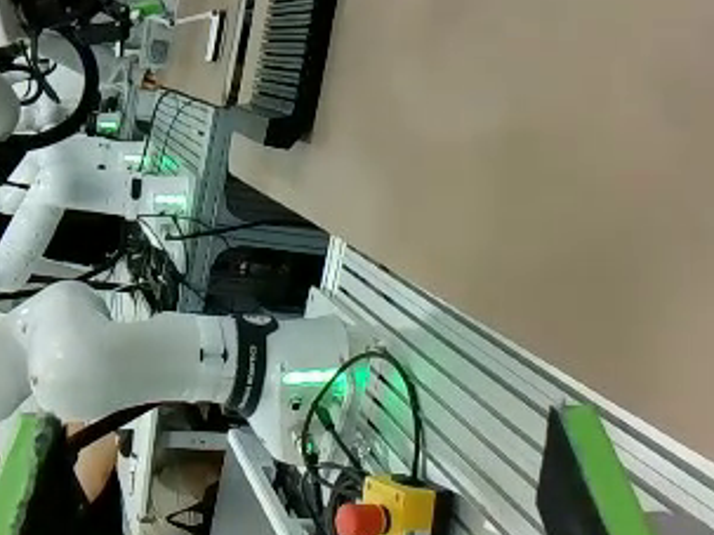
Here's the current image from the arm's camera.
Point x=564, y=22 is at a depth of 18.9 inches.
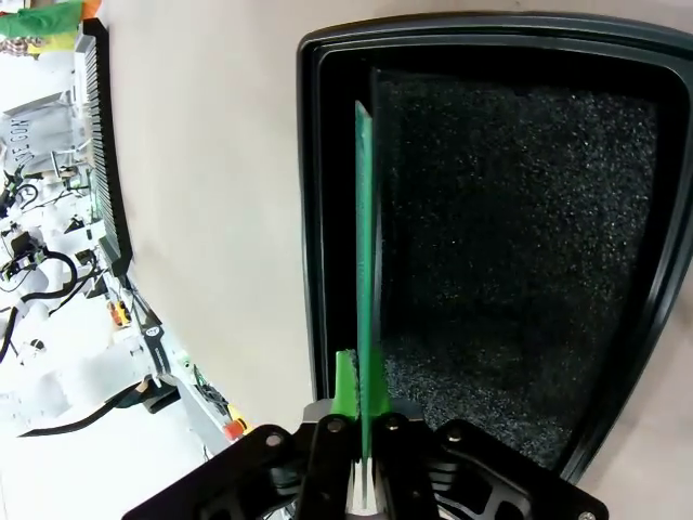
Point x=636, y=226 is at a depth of 3.4 inches.
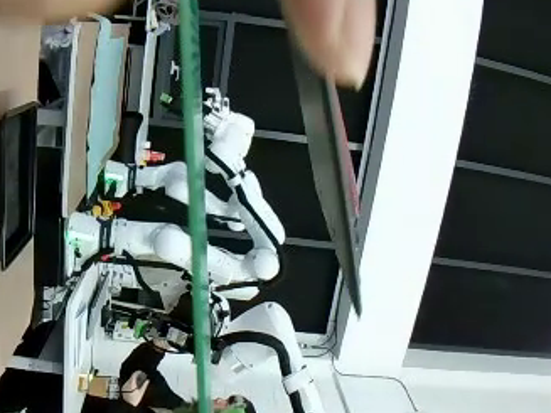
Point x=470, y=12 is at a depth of 179.6 inches.
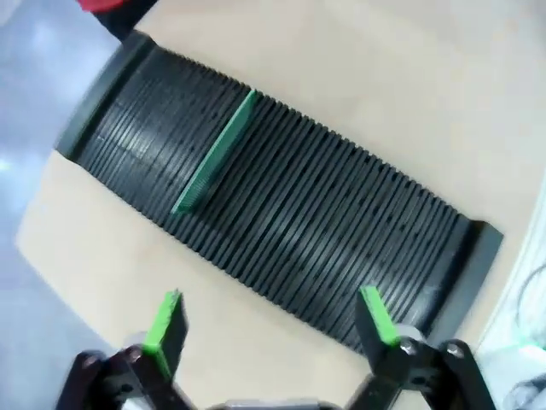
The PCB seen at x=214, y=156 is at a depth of 11.2 inches.
